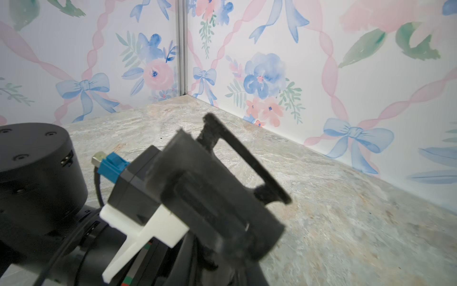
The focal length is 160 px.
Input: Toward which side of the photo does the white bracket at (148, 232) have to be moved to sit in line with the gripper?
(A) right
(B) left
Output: A
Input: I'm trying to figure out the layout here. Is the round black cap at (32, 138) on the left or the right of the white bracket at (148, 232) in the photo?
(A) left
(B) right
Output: A
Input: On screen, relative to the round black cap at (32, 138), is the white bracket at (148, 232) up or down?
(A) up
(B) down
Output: B
